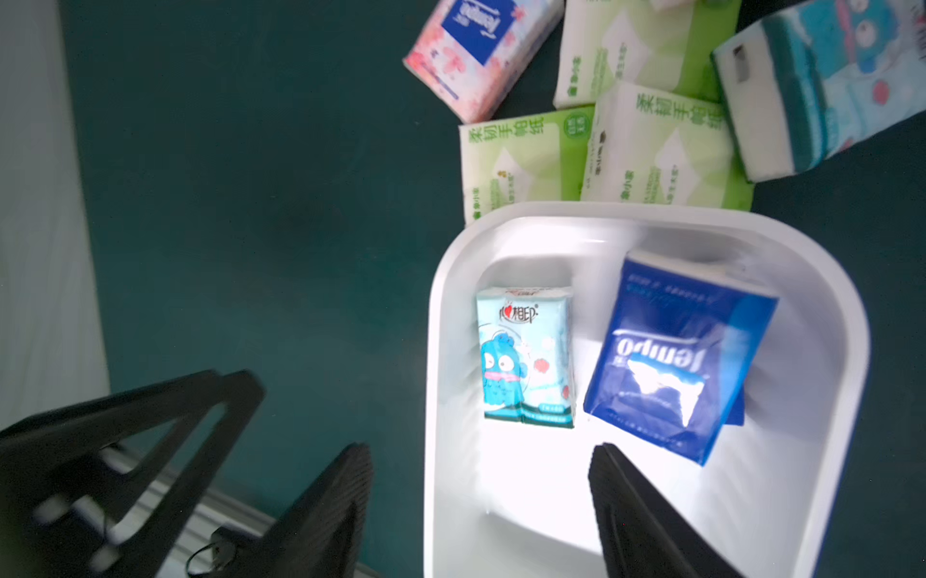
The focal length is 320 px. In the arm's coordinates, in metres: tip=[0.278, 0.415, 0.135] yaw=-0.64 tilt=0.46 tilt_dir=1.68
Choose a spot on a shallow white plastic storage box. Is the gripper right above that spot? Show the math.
Shallow white plastic storage box: pixel (825, 311)
Spot straight below the gripper: (531, 363)
Gap right in the image ≈ 0.108 m
Gap up in the image ≈ 0.039 m
Image right, in the arm's axes = (cos(yaw), sin(yaw)) = (cos(-0.64), sin(-0.64)) = (0.802, -0.597)
Image up, in the arm's axes = (-sin(yaw), cos(yaw)) = (0.597, 0.802)
Move = gap right × image right + gap up × image up = 0.108 × (0.802, -0.597) + 0.039 × (0.597, 0.802) = (0.110, -0.033) m
Goal = tip + move = (0.278, 0.415) + (0.110, -0.033) = (0.388, 0.382) m
Length of the move = √(0.110² + (-0.033)²) = 0.115 m
Lined up (within 0.02 m)? 0.115 ≥ 0.02, so no
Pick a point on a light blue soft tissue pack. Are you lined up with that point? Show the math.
Light blue soft tissue pack: pixel (525, 356)
Spot straight below the gripper: (531, 363)
Gap right in the image ≈ -0.003 m
Gap up in the image ≈ 0.004 m
Image right, in the arm's axes = (cos(yaw), sin(yaw)) = (cos(-0.64), sin(-0.64)) = (0.802, -0.597)
Image up, in the arm's axes = (-sin(yaw), cos(yaw)) = (0.597, 0.802)
Move = gap right × image right + gap up × image up = -0.003 × (0.802, -0.597) + 0.004 × (0.597, 0.802) = (0.000, 0.005) m
Goal = tip + move = (0.278, 0.415) + (0.000, 0.005) = (0.278, 0.420) m
Length of the move = √(0.000² + 0.005²) = 0.005 m
Lined up (within 0.02 m)? 0.005 < 0.02, so yes
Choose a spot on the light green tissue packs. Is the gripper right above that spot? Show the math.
Light green tissue packs: pixel (510, 161)
Spot straight below the gripper: (531, 363)
Gap right in the image ≈ -0.015 m
Gap up in the image ≈ 0.100 m
Image right, in the arm's axes = (cos(yaw), sin(yaw)) = (cos(-0.64), sin(-0.64)) = (0.802, -0.597)
Image up, in the arm's axes = (-sin(yaw), cos(yaw)) = (0.597, 0.802)
Move = gap right × image right + gap up × image up = -0.015 × (0.802, -0.597) + 0.100 × (0.597, 0.802) = (0.048, 0.089) m
Goal = tip + move = (0.278, 0.415) + (0.048, 0.089) = (0.326, 0.504) m
Length of the move = √(0.048² + 0.089²) = 0.101 m
Lined up (within 0.02 m)? 0.101 ≥ 0.02, so no
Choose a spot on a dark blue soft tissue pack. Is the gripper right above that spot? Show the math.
Dark blue soft tissue pack: pixel (671, 360)
Spot straight below the gripper: (531, 363)
Gap right in the image ≈ 0.061 m
Gap up in the image ≈ 0.015 m
Image right, in the arm's axes = (cos(yaw), sin(yaw)) = (cos(-0.64), sin(-0.64)) = (0.802, -0.597)
Image up, in the arm's axes = (-sin(yaw), cos(yaw)) = (0.597, 0.802)
Move = gap right × image right + gap up × image up = 0.061 × (0.802, -0.597) + 0.015 × (0.597, 0.802) = (0.058, -0.024) m
Goal = tip + move = (0.278, 0.415) + (0.058, -0.024) = (0.336, 0.391) m
Length of the move = √(0.058² + (-0.024)²) = 0.063 m
Lined up (within 0.02 m)? 0.063 ≥ 0.02, so no
